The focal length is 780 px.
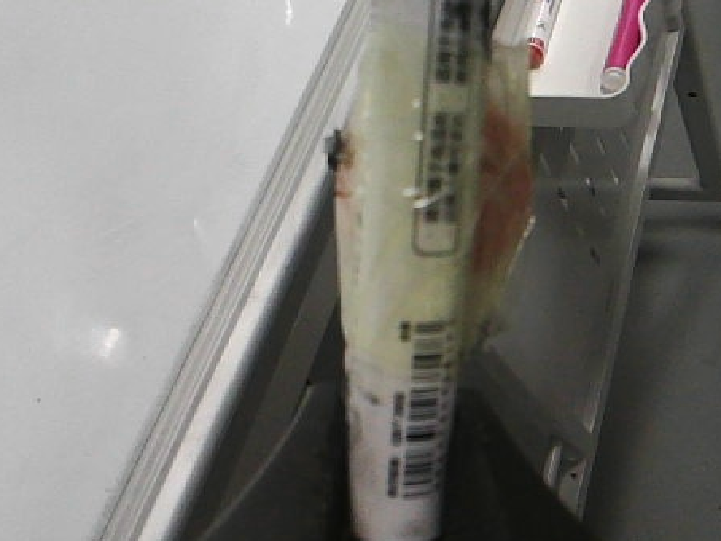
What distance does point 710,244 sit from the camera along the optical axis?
3.463ft

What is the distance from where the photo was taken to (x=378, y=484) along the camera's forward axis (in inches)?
3.62

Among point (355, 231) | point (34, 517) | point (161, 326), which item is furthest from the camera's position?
point (161, 326)

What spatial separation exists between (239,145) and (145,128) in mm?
27

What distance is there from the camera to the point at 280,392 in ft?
0.74

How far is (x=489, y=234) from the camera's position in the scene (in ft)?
0.31

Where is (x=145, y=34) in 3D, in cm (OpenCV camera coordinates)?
(-6.4, -7.0, 23.4)

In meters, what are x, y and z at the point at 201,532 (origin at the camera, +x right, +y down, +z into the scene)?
(-0.041, 0.067, 0.211)

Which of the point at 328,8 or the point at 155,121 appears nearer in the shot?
the point at 155,121

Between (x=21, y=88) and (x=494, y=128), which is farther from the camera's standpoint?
(x=21, y=88)

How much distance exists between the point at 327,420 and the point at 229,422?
121 millimetres

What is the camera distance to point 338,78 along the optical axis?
25.6cm

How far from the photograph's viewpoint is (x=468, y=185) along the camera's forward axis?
82 millimetres

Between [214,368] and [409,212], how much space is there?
0.489 ft

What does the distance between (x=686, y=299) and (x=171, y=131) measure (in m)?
0.94

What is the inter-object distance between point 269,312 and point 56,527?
0.07 meters

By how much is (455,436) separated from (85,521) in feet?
0.45

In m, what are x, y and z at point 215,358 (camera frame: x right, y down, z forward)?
(-0.040, 0.024, 0.220)

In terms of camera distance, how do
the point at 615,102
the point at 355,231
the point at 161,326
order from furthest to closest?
the point at 615,102 > the point at 161,326 > the point at 355,231

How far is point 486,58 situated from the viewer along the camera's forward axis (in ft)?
0.26

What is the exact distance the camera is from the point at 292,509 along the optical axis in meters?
0.08

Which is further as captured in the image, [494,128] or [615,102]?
[615,102]

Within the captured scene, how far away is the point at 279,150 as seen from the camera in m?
0.24
